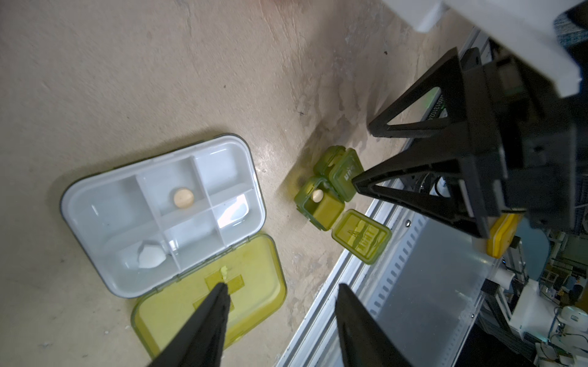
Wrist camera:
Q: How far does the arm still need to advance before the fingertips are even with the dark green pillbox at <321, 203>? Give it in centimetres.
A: roughly 8.1 cm
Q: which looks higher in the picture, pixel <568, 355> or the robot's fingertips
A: the robot's fingertips
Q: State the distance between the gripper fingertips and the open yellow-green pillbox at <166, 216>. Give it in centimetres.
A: roughly 8.0 cm
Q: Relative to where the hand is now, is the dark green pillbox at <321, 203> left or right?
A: right
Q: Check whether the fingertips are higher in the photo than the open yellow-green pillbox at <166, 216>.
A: no
